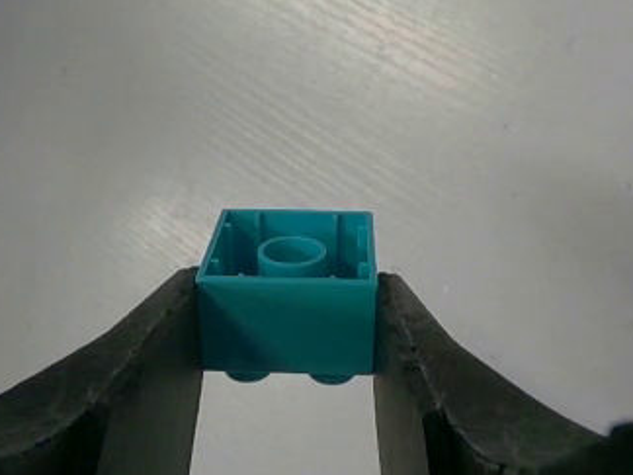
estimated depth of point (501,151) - 30 cm
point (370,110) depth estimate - 31 cm
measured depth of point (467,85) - 30 cm
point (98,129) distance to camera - 34 cm
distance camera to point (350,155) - 31 cm
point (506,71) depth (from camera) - 30 cm
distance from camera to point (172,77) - 33 cm
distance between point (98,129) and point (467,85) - 16 cm
